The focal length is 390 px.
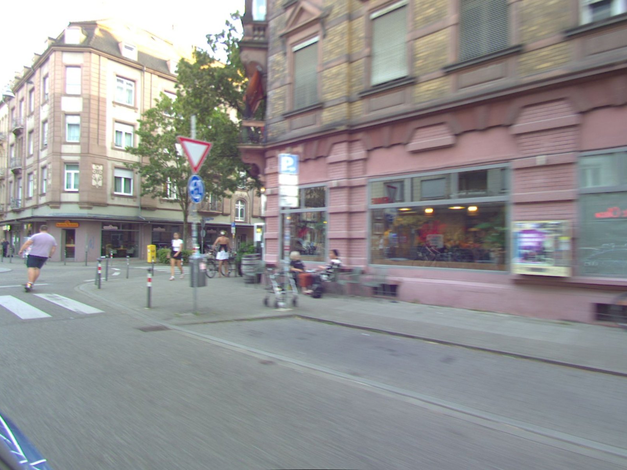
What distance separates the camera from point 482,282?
827cm

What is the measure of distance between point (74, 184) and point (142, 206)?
491 centimetres

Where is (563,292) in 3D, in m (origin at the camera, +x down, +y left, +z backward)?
(1.04, -4.67, -7.26)

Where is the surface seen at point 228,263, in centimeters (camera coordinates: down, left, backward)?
(112, 336, -1561)

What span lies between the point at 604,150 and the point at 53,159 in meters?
32.9

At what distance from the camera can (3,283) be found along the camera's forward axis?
1413 centimetres

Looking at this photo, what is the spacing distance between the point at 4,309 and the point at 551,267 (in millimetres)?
11278

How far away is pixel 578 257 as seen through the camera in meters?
7.16

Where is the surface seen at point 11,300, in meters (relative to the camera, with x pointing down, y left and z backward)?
(1.61, 7.62, -9.93)

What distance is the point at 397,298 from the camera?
31.6 feet

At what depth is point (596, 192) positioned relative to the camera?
7027 millimetres

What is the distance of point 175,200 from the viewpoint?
3433 centimetres

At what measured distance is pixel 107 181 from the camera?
30.0 m

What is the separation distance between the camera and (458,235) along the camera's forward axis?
44.7 ft

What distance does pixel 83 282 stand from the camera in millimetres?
15319

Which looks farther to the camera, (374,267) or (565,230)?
(374,267)

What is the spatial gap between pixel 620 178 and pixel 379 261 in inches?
204

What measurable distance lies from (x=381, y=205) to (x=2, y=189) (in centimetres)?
4600

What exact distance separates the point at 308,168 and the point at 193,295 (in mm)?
4824

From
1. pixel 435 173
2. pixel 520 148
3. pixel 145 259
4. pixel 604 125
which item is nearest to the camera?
pixel 604 125

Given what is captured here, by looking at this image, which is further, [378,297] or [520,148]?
[378,297]

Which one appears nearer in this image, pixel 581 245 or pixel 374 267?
pixel 581 245

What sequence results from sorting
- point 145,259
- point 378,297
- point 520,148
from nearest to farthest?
point 520,148
point 378,297
point 145,259
